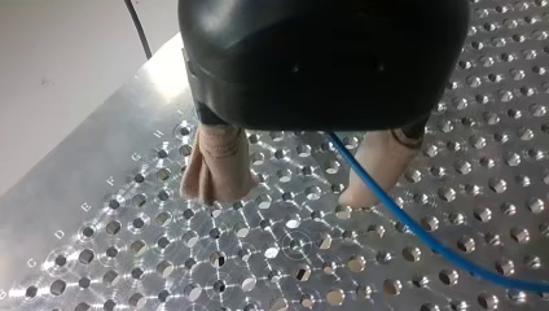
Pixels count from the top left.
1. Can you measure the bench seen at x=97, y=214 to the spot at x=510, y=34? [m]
roughly 0.287 m
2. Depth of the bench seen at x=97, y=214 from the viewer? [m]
Around 0.227 m.
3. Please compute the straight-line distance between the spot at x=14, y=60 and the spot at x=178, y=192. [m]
Somewhere around 1.283 m.
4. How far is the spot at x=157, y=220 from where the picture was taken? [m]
0.222 m.
